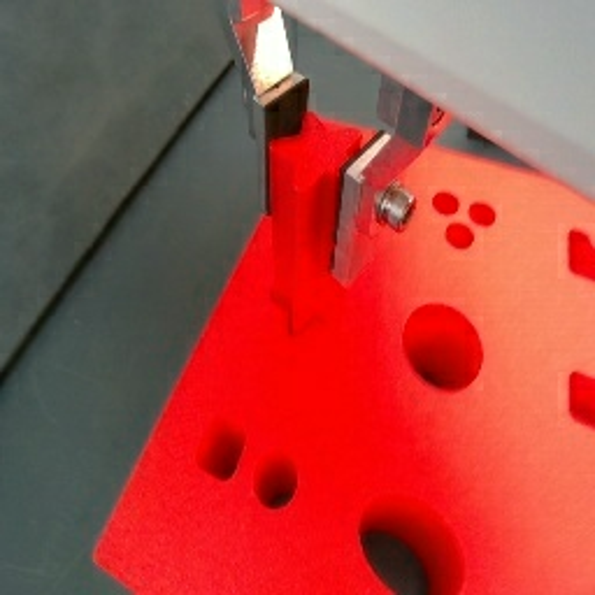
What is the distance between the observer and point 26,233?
23.9 cm

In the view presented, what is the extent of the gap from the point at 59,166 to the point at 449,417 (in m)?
0.28

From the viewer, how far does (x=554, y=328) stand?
0.17 metres

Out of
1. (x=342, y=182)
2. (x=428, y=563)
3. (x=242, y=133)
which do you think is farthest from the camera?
(x=242, y=133)

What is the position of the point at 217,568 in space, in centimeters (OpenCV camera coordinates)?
(-2.6, 7.0, 12.6)

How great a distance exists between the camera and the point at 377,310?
6.88 inches

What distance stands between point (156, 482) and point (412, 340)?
126 mm

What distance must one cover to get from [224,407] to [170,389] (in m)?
0.07

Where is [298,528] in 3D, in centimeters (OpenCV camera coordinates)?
(0.3, 6.2, 13.2)

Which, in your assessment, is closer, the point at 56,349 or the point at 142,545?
the point at 142,545

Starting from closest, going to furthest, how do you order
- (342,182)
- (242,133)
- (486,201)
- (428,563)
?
(342,182), (428,563), (486,201), (242,133)

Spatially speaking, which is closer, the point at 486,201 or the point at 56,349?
the point at 486,201

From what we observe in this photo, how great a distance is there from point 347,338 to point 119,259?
0.18 m

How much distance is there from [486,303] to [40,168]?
28.6 cm

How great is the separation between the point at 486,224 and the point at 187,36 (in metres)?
0.30

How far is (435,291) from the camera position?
0.18m

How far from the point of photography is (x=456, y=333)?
0.577 ft

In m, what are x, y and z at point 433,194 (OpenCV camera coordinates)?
(0.083, -0.046, 0.210)

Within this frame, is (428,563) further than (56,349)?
No

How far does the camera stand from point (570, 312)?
16.8cm

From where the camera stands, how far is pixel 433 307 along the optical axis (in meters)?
0.17

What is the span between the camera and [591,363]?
155 millimetres

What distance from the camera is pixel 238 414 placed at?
15.4cm
